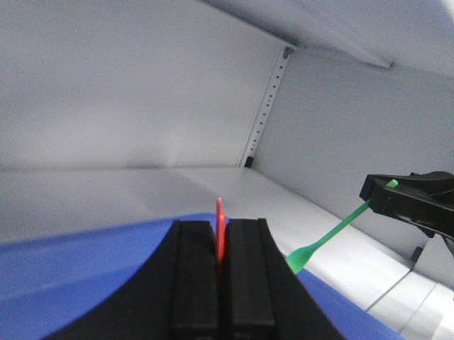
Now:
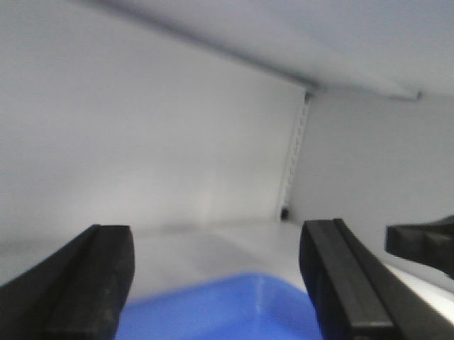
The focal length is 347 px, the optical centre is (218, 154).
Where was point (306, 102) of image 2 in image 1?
[284, 58]
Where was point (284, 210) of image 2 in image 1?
[249, 158]
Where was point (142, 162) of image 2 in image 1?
[112, 98]
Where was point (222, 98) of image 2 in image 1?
[200, 41]
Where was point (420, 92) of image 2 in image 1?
[393, 62]
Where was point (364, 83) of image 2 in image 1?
[342, 45]
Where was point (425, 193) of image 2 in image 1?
[378, 159]
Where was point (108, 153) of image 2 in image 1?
[76, 85]
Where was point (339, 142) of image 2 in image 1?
[310, 101]
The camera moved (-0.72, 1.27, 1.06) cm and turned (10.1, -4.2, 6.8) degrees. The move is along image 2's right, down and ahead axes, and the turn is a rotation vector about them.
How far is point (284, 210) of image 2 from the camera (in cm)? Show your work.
Match in image 1: (249, 158)
Lens distortion: small
Without the rotation = (249, 158) rotated by (-10.1, 4.2, -6.8) degrees = (280, 215)
Parallax in y = 215 - 210 = 5 px, too small to triangulate
Estimated depth ≈ 69.1 cm
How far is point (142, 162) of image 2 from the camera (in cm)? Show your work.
Match in image 1: (112, 98)
Lens distortion: small
Without the rotation = (112, 98) rotated by (-10.1, 4.2, -6.8) degrees = (138, 171)
Parallax in y = 171 - 162 = 9 px, too small to triangulate
Estimated depth ≈ 46.8 cm
